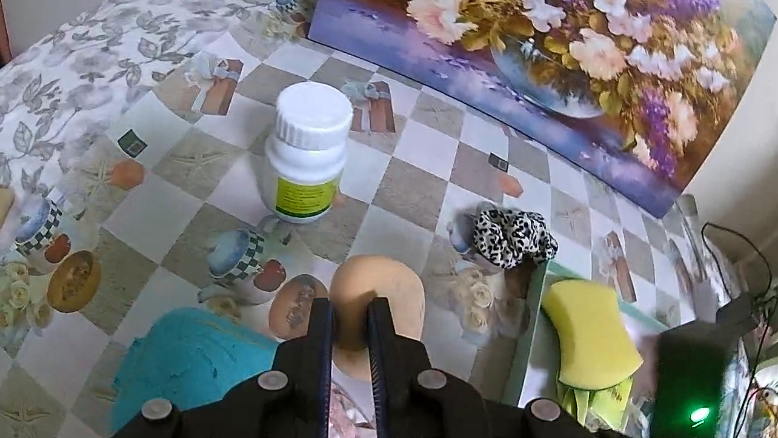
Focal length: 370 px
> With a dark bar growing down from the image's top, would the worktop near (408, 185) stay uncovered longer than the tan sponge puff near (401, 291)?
no
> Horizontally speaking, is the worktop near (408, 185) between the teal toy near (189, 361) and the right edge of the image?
yes
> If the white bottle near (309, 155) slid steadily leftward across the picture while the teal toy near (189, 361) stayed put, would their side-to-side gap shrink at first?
yes
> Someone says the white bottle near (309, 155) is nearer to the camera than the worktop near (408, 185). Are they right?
yes
